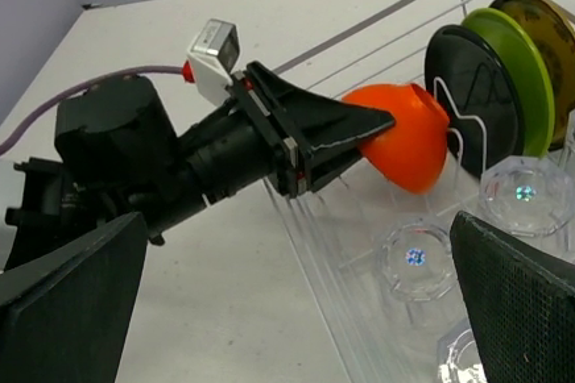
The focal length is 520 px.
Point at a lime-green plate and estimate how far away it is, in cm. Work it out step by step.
Position in the image: (516, 49)
Opposite edges: (486, 8), (550, 142)
Size in pixels = sqrt((550 - 486)^2 + (142 - 8)^2) = 148 px
True size: about 12.8 cm
Depth = focal length * true size / size in pixels = 520 * 12.8 / 148 = 45.0 cm
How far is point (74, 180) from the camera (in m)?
0.353
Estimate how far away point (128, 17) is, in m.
0.976
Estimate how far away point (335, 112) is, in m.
0.408
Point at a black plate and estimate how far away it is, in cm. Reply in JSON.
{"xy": [460, 58], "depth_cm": 45.5}
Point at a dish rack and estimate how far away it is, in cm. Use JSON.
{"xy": [336, 227], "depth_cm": 53.2}
